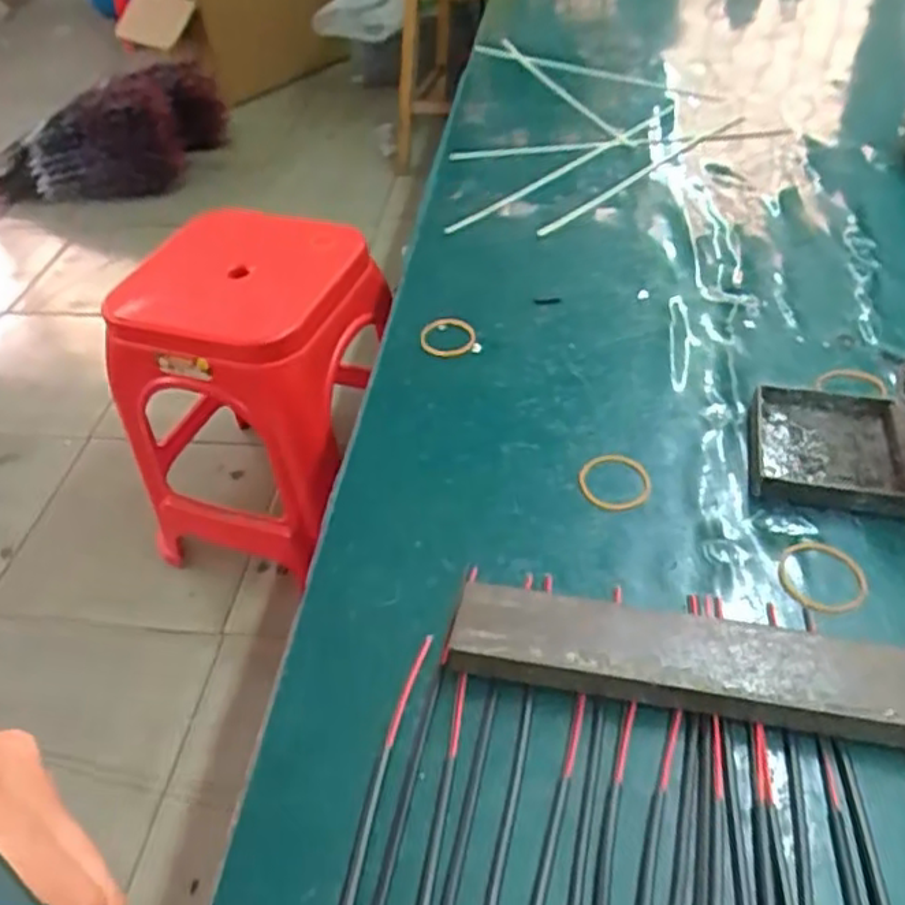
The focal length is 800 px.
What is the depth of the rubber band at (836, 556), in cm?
34.2
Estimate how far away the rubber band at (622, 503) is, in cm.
38.7
